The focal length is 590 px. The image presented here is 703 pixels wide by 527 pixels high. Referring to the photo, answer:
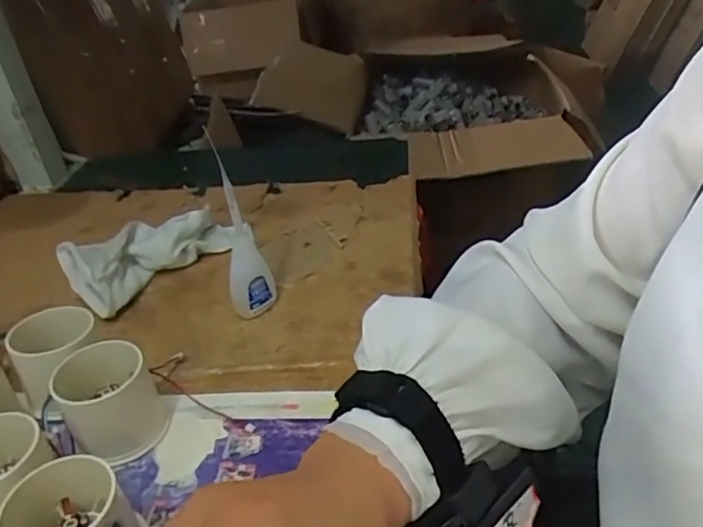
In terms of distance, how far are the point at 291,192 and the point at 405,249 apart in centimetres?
16.6

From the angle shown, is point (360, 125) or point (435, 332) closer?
point (435, 332)

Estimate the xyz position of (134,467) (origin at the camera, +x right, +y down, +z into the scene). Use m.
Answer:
(-0.123, 0.116, 0.336)

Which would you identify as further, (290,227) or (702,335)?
(290,227)

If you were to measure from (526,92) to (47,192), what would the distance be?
150.8 centimetres

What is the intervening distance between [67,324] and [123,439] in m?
0.09

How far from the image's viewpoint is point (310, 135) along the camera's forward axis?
1.32 meters

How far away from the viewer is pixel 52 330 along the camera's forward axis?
375mm

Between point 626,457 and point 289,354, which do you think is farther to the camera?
point 289,354

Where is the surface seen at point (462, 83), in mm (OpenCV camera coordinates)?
(343, -556, 1827)

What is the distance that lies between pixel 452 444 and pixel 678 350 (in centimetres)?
10.4

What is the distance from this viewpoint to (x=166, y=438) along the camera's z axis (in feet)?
1.16

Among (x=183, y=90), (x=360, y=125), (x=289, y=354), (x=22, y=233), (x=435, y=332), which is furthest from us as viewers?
(x=360, y=125)

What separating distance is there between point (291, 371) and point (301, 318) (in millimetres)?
58

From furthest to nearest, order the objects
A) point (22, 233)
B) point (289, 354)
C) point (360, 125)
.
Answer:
point (360, 125), point (22, 233), point (289, 354)

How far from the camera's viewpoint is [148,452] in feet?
1.13

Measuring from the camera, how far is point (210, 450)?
34.2 centimetres

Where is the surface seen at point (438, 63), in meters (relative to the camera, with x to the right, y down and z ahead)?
(0.270, -0.619, 1.825)

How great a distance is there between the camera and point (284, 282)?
477mm

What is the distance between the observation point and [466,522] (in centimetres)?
25.5

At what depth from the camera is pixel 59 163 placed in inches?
26.88

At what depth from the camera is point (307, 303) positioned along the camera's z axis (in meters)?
0.46

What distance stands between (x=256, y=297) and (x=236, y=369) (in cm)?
6.1
